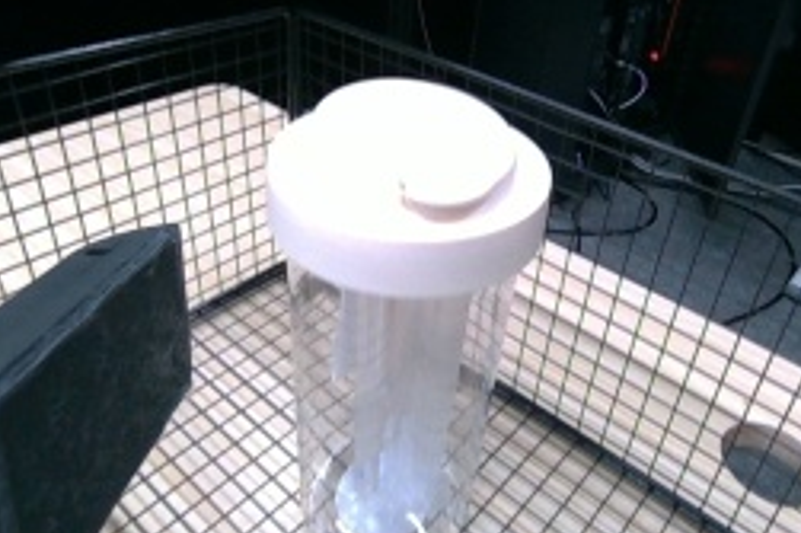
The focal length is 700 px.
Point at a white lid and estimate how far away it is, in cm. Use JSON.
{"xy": [406, 183], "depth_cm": 17.8}
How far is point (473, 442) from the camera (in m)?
0.242
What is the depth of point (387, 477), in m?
0.235
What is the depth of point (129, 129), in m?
0.575
